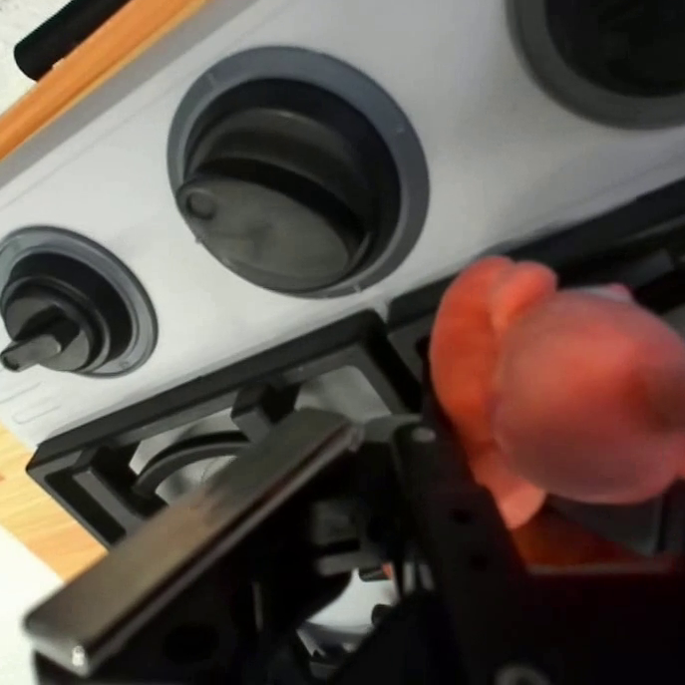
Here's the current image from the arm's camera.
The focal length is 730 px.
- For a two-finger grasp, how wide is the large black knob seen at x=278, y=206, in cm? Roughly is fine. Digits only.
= 5
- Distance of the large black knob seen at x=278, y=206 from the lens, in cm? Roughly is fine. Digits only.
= 14
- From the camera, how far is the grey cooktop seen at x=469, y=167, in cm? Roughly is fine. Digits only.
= 15
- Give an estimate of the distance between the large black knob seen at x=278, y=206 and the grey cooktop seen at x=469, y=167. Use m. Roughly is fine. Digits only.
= 0.04
